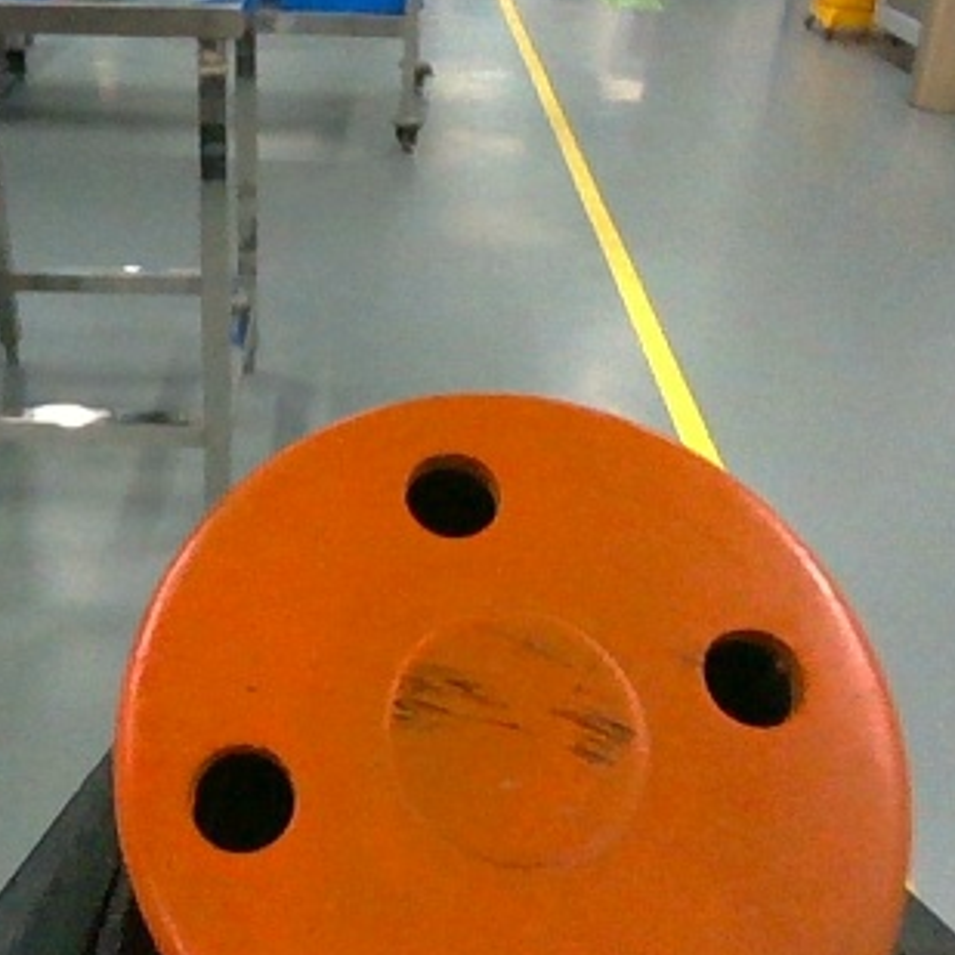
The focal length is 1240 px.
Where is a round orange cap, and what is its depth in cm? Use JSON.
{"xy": [511, 771], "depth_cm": 6.7}
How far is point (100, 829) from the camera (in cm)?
7.2
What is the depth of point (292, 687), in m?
0.068
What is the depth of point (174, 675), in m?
0.068
